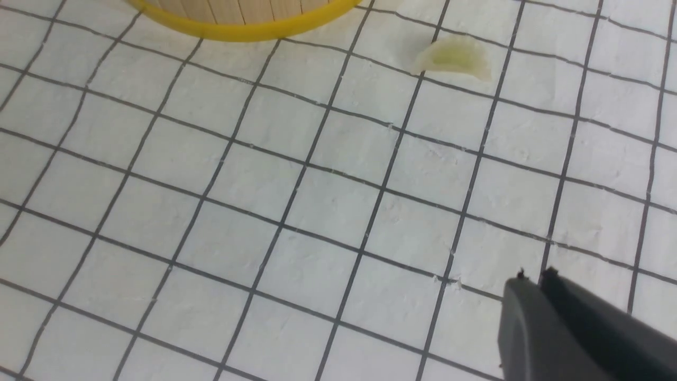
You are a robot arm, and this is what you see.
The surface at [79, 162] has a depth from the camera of 29.1 cm.
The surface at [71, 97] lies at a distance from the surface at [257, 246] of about 16.0 cm.
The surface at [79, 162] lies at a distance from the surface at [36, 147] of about 3.0 cm.
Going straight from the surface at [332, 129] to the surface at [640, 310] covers 19.7 cm.
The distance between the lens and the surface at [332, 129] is 29.6 cm.
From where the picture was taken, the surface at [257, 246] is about 27.1 cm away.
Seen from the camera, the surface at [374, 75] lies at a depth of 31.0 cm.
